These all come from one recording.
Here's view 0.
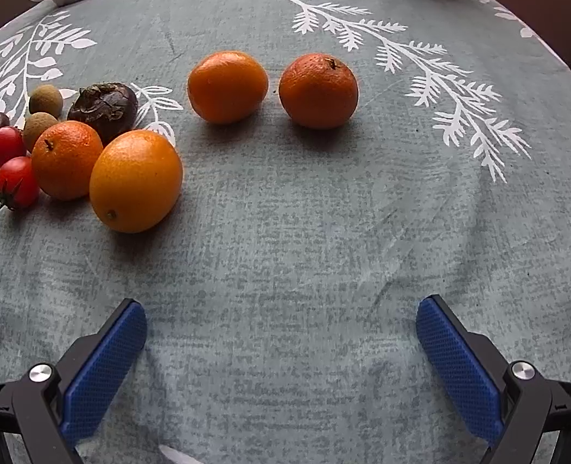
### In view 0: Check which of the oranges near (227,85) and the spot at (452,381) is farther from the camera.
The oranges near (227,85)

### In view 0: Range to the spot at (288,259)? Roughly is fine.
12 cm

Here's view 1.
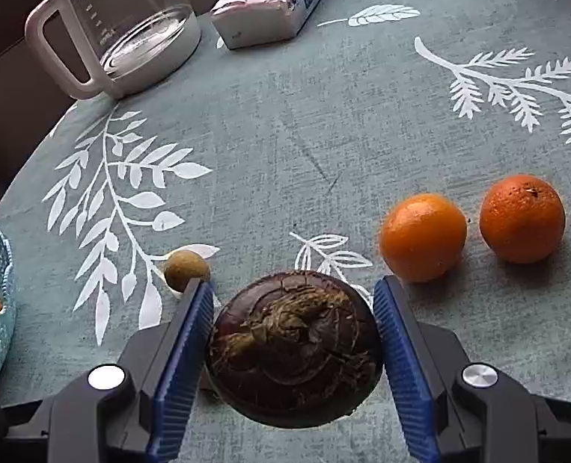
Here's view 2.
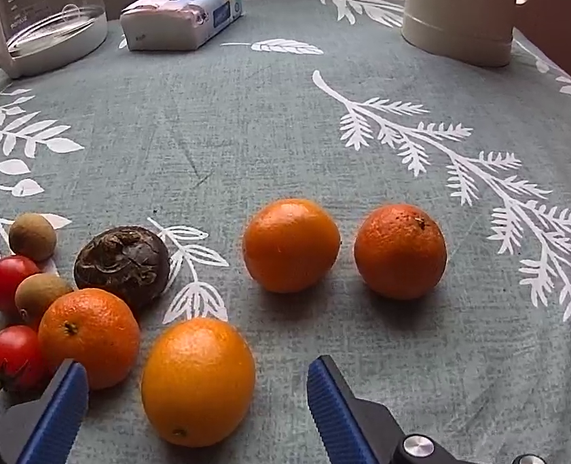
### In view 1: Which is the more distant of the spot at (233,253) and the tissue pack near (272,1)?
The tissue pack near (272,1)

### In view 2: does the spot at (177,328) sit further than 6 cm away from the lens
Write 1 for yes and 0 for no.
1

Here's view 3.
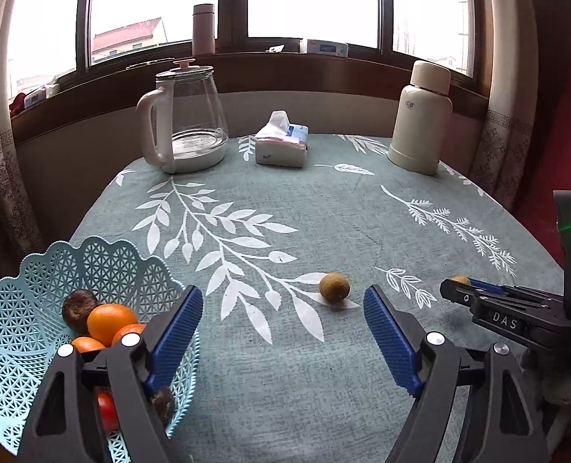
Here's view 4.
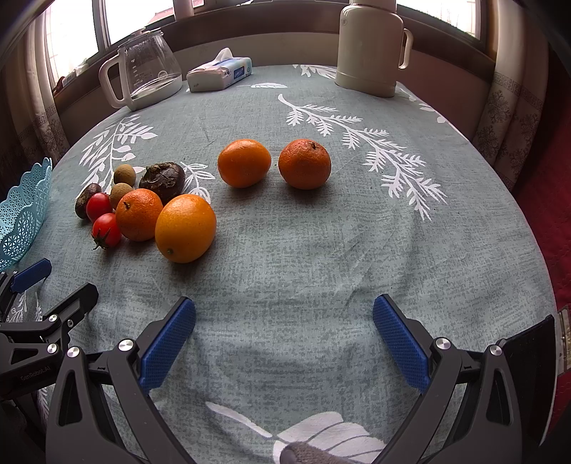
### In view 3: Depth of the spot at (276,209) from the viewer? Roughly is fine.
34 cm

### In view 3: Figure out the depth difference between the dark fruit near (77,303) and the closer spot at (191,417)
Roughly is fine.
3 cm

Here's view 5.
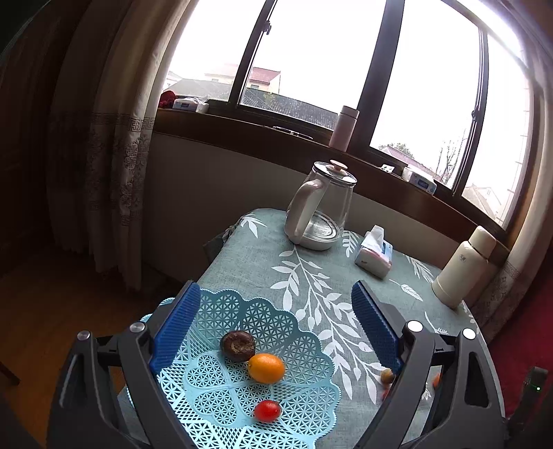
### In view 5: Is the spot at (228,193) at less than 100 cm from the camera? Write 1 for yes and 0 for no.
1

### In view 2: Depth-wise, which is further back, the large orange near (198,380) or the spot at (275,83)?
The spot at (275,83)

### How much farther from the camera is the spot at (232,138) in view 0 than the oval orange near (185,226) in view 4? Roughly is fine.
5 cm

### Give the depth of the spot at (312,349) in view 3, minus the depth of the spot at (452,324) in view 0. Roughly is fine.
10 cm

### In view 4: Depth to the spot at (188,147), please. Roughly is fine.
22 cm

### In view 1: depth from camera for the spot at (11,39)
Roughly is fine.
77 cm

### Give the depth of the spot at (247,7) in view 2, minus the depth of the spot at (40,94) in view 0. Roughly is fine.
33 cm

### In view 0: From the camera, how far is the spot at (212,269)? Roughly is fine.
12 cm

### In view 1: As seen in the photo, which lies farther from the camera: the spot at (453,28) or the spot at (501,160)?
The spot at (453,28)

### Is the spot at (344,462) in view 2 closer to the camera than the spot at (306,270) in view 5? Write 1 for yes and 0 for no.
1

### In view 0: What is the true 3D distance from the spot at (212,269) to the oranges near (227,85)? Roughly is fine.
9 cm

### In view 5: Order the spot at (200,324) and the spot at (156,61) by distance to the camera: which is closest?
The spot at (200,324)

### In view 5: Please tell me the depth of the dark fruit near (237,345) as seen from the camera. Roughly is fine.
22 cm

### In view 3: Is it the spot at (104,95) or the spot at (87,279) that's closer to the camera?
The spot at (87,279)

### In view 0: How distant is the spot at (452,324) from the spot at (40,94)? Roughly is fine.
26 cm

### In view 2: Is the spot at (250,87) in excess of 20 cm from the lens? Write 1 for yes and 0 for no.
1

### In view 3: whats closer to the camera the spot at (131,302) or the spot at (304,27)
The spot at (131,302)

